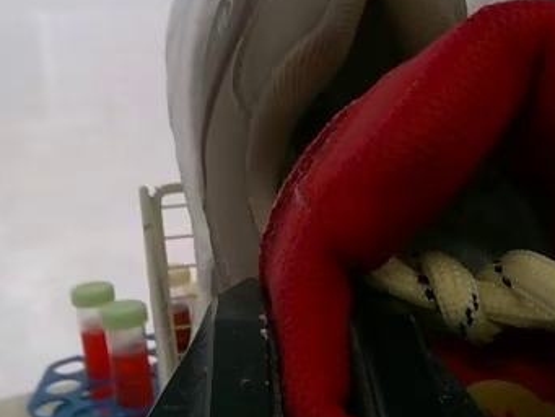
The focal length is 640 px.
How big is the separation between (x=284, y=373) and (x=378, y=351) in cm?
1.1

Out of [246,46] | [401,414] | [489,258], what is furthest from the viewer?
[246,46]

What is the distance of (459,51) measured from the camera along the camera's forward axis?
72 millimetres

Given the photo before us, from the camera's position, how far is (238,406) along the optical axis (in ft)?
0.20

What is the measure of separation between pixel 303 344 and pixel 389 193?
19mm

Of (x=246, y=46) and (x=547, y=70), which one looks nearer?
(x=547, y=70)

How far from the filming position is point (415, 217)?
0.239 feet

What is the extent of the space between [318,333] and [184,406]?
0.053 ft

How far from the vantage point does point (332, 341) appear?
0.07 metres

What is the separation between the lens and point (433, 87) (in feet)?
0.23

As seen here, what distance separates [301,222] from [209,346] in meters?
0.02

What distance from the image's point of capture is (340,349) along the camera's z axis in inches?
2.70

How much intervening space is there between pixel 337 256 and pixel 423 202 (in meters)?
0.01

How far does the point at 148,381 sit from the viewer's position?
18.33 inches

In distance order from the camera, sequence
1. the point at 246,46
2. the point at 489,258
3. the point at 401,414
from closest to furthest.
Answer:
the point at 401,414, the point at 489,258, the point at 246,46

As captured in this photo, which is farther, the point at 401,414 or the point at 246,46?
the point at 246,46

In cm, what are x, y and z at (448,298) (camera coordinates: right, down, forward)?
(2.0, 1.1, 7.6)

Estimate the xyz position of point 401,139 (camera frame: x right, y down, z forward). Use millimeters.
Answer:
(13, -7, 69)

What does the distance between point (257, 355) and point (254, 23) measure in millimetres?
80

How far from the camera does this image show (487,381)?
75mm

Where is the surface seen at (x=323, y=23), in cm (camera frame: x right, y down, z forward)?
(0.8, -3.3, 11.6)

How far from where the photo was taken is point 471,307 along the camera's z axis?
2.98 inches

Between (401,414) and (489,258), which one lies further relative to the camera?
(489,258)
